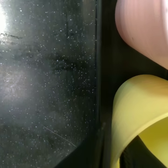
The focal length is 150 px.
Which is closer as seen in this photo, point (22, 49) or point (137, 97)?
point (137, 97)

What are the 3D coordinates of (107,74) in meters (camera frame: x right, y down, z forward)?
(0.022, -0.009, 0.136)

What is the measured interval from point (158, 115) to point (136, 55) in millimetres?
83

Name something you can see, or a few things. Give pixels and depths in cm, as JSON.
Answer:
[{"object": "pale cup", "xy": [145, 37], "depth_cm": 6.2}]

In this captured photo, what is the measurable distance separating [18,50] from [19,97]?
1.54 inches

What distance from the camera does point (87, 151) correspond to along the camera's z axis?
67 millimetres

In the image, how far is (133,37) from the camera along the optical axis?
0.264 ft

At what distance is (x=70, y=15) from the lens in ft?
0.398

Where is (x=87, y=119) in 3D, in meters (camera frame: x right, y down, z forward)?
(0.004, 0.035, 0.150)

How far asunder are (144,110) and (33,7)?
10.7cm

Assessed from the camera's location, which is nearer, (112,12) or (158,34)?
(158,34)

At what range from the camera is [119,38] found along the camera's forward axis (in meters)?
0.127

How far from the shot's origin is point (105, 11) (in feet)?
0.396

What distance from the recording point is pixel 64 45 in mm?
127

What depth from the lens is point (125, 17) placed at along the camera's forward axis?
0.270 ft

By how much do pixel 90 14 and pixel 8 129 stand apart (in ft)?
0.399

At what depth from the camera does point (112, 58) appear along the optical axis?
0.131 meters

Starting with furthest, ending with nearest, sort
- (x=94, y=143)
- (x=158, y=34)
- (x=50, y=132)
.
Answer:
(x=50, y=132), (x=94, y=143), (x=158, y=34)
